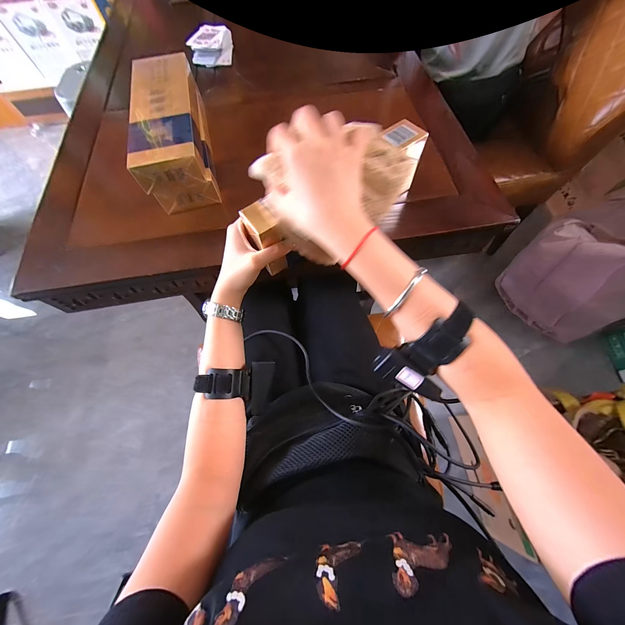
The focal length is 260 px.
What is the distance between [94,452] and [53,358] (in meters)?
0.502

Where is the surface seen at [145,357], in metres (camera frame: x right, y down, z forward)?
(-0.736, 0.200, 1.159)

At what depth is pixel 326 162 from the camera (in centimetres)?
24.3

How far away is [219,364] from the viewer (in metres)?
0.322

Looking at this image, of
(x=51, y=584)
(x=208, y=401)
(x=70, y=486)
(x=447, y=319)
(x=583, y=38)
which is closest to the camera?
(x=447, y=319)

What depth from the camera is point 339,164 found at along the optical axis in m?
0.247

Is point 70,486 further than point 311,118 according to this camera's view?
Yes

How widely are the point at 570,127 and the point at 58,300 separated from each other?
126.2 centimetres

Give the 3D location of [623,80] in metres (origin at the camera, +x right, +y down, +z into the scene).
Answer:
(0.761, -0.566, 0.643)

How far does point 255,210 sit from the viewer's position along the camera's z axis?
0.304 metres

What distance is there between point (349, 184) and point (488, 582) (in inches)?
12.16

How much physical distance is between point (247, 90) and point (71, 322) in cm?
128.6

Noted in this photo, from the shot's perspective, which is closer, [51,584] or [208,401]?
[208,401]

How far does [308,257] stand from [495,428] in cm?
26.6

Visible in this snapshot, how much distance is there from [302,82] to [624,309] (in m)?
1.198

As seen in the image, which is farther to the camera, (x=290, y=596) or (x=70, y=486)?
(x=70, y=486)

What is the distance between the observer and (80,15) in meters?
1.246

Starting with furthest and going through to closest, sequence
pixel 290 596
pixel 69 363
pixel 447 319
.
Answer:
1. pixel 69 363
2. pixel 447 319
3. pixel 290 596

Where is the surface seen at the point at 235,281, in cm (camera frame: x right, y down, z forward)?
(-9.3, -3.7, 31.9)

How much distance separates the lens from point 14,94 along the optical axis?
1.430 metres

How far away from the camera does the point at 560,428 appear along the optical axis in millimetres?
205

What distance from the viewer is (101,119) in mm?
507

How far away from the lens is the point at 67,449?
1.036 m
